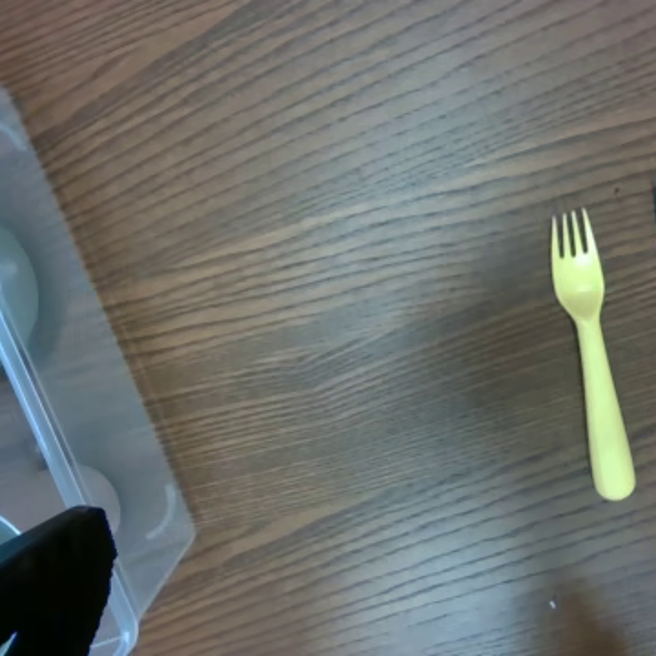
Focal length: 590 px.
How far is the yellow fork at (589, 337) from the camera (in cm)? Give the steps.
Actual span ~ 15.7 cm
Endpoints: (565, 216), (621, 498)
Apparent span = sqrt((621 - 565)**2 + (498 - 216)**2) = 288 px
Distance = focal length * actual span / apparent span = 590 * 15.7 / 288 = 32.2 cm
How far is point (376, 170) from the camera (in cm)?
32.2
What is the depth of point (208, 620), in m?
0.377
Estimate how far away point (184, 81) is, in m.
0.327
